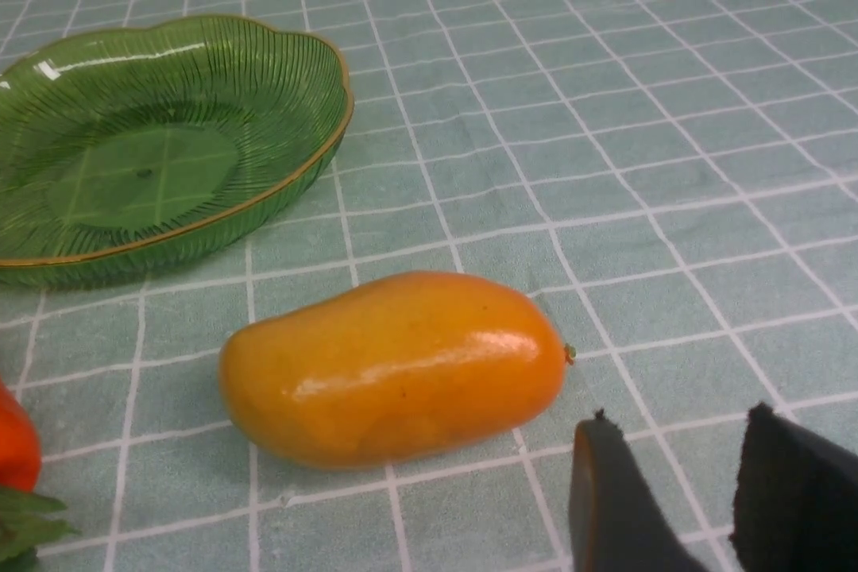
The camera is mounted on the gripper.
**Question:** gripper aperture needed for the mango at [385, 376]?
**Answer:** 62 mm

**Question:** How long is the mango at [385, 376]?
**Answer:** 111 mm

